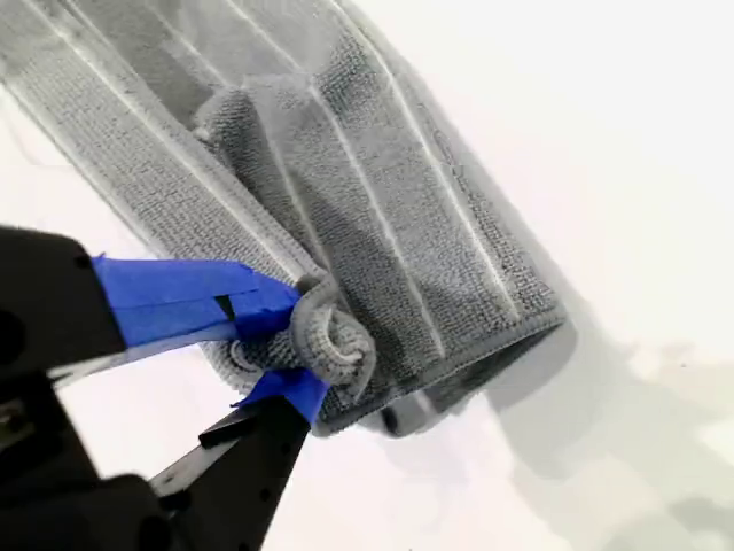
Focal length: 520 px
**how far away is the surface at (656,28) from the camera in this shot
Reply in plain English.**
0.146m, roughly.

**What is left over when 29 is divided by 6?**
5

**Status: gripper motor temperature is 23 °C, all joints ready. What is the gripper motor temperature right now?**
23 °C

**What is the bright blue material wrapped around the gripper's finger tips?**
Blue tape

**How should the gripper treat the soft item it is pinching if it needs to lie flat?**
Lift gently, then smooth it out

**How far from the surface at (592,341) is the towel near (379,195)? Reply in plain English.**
Close to 0.087m.

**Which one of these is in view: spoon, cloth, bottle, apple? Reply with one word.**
Cloth

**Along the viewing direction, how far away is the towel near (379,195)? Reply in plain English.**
About 0.172m.

